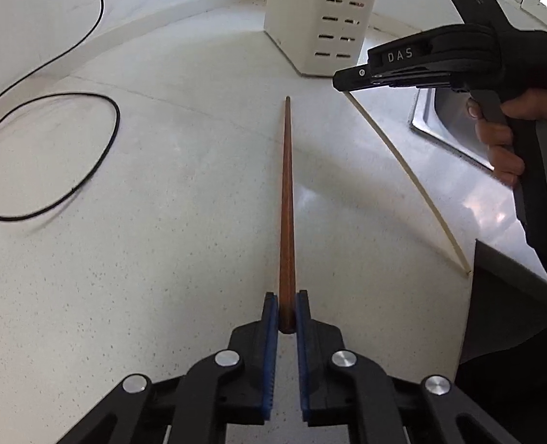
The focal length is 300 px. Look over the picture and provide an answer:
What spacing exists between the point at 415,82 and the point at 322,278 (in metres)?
0.147

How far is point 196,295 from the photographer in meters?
0.167

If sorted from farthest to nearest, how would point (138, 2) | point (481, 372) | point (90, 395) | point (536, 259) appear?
point (138, 2), point (536, 259), point (481, 372), point (90, 395)

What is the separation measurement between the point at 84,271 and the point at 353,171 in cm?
22.0

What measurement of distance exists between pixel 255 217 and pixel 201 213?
3.8 cm

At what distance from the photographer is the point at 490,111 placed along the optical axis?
0.146m

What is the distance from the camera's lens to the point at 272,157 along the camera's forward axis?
9.51 inches

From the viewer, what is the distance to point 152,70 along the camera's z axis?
0.331m

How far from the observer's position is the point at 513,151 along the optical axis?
141 mm

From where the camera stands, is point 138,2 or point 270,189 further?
point 138,2

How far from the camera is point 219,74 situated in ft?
1.074

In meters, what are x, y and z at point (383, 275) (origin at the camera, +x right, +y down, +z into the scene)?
(0.073, 0.035, 0.185)

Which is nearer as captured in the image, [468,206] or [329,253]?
[329,253]

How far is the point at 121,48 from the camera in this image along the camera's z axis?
38.5 centimetres

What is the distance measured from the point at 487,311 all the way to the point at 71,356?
0.293 m

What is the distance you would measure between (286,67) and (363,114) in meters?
0.130

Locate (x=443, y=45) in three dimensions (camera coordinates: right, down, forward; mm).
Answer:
(88, -95, 117)

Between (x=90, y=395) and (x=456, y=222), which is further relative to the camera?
(x=456, y=222)

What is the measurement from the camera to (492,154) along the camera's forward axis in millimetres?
153

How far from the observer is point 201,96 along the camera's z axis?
29.3cm

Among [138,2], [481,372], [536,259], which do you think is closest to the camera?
[481,372]

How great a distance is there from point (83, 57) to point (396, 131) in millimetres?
471

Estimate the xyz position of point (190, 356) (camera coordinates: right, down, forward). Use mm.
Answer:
(-46, 73, 145)
